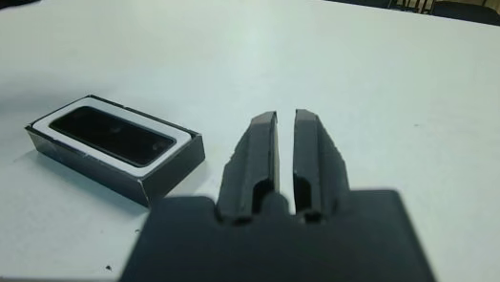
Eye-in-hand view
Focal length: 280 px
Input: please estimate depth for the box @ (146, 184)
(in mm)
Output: ~156 mm
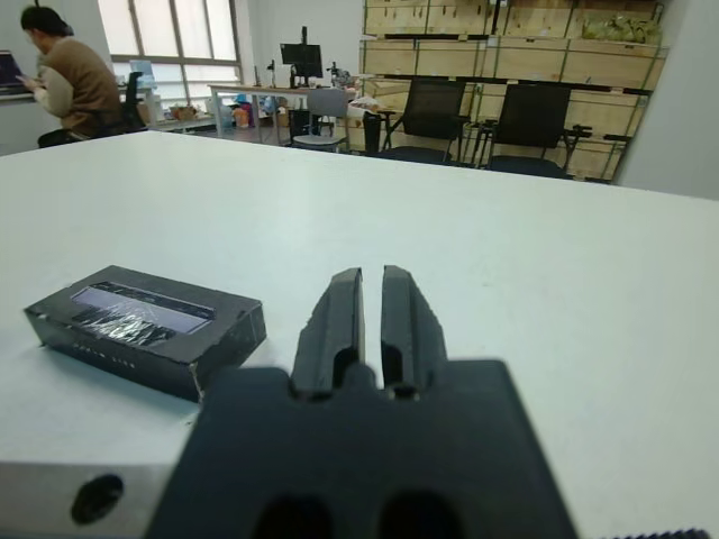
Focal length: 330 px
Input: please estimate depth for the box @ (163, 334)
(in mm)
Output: ~167 mm
